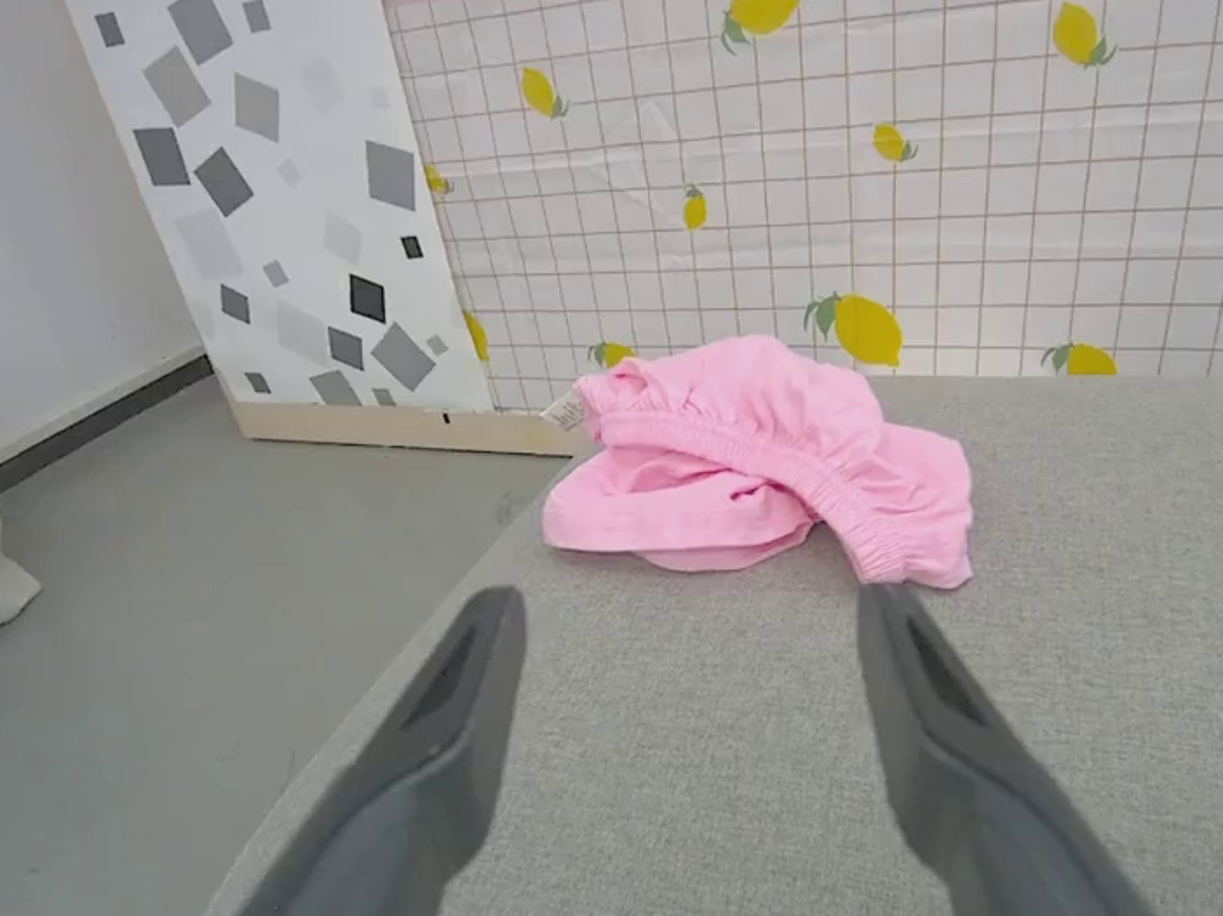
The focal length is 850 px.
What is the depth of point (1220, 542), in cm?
35.4
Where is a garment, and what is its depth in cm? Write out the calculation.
Pixel: (763, 464)
Opposite edges: (598, 445), (969, 470)
Apparent size = √((969 - 598)² + (470 - 445)²) = 372 px
Actual size ≈ 18.6 cm
Distance from the camera = focal length × actual size / apparent size = 850 × 18.6 / 372 = 42.5 cm
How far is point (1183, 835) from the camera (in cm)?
25.6
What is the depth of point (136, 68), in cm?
120.6
